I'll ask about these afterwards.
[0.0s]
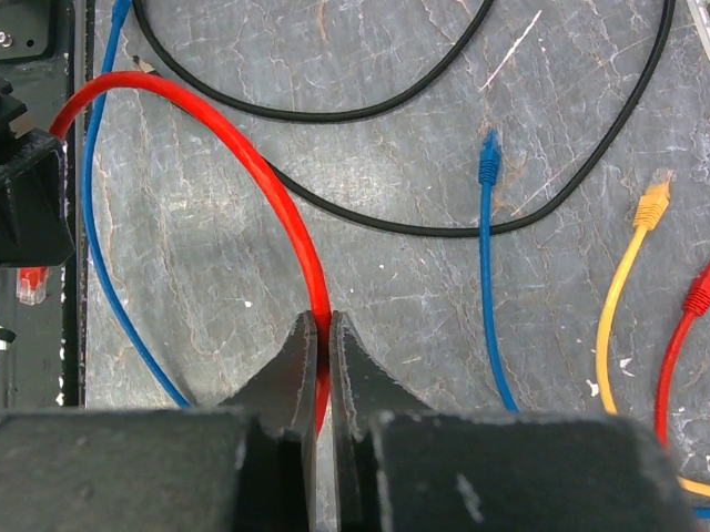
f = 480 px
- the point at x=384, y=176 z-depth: 0.33 m
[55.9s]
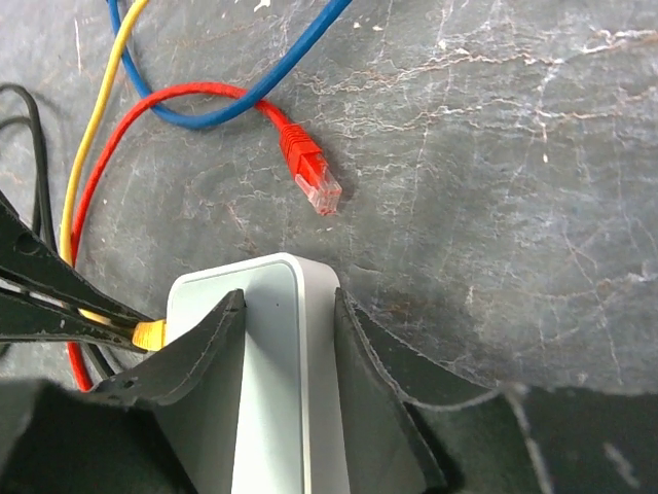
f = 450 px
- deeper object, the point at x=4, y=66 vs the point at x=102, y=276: the point at x=4, y=66
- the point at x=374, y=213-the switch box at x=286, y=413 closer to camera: the switch box at x=286, y=413
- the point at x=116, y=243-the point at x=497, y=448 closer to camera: the point at x=497, y=448
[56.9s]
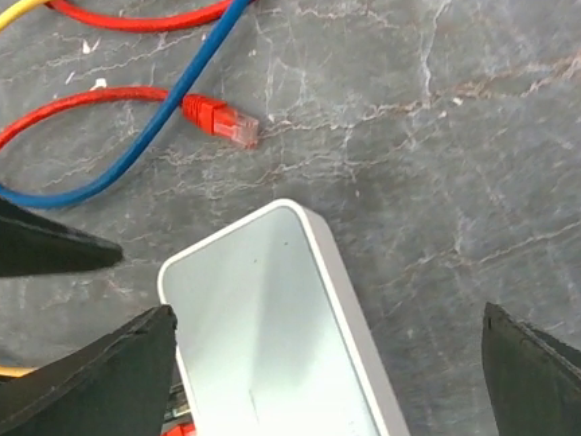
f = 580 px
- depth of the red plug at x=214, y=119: 0.26 m
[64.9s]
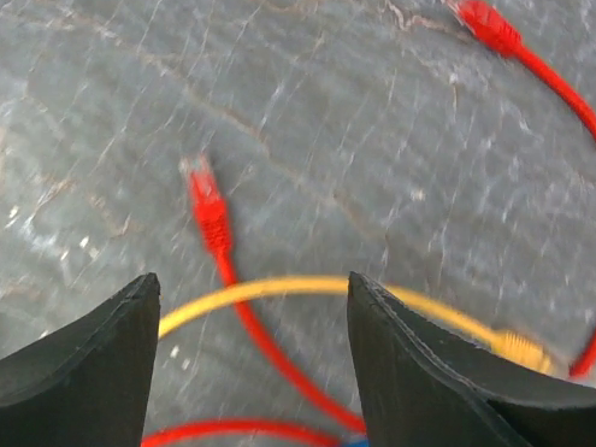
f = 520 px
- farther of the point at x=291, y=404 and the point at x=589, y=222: the point at x=589, y=222
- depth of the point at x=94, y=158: 0.21 m
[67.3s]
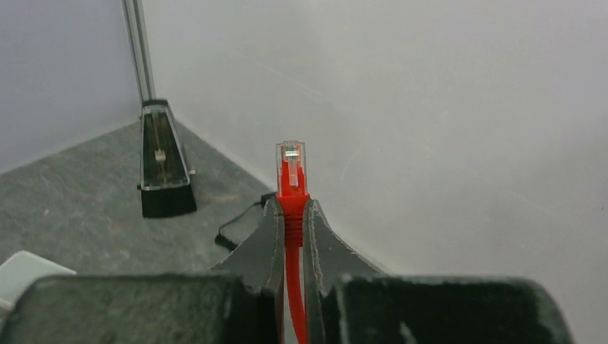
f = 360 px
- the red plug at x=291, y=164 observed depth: 0.15 m
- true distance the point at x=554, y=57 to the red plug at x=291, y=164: 0.34 m
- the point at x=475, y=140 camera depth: 0.43 m
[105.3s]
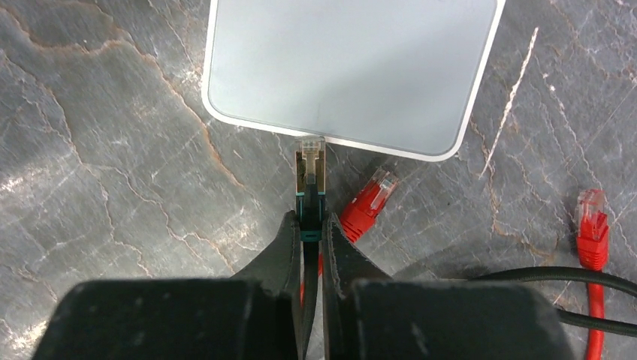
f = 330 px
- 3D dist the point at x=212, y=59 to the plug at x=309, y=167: 0.06 m
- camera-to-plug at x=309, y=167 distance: 0.13 m
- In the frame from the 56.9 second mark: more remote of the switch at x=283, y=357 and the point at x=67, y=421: the switch at x=283, y=357
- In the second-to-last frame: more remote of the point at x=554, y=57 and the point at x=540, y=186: the point at x=540, y=186
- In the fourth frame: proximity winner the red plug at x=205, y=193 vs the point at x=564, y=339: the red plug at x=205, y=193
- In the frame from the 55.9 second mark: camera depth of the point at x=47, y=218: 0.32 m
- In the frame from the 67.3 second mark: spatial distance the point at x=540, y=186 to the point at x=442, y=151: 0.11 m
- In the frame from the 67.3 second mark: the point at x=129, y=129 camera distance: 0.81 m
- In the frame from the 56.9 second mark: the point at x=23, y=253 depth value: 0.21 m
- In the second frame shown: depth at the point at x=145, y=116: 0.26 m
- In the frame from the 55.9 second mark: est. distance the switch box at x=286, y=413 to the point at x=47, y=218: 0.28 m
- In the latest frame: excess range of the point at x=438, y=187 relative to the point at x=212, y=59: 0.03 m
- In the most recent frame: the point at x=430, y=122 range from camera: 0.13 m
